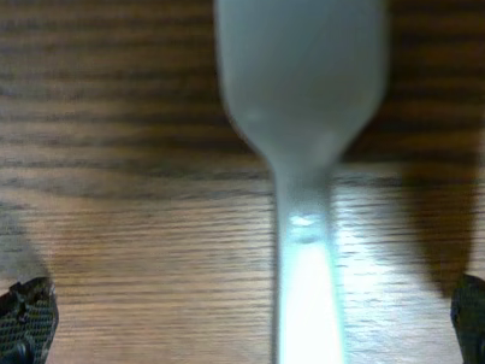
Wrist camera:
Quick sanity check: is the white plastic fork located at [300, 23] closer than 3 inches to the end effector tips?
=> yes
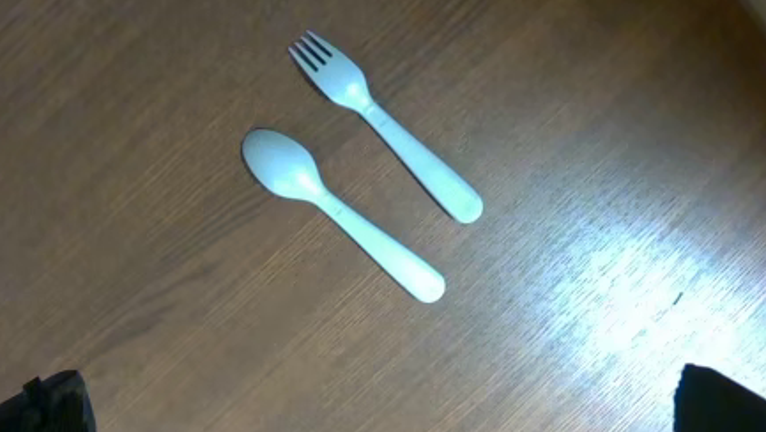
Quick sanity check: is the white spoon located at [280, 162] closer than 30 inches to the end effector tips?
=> yes
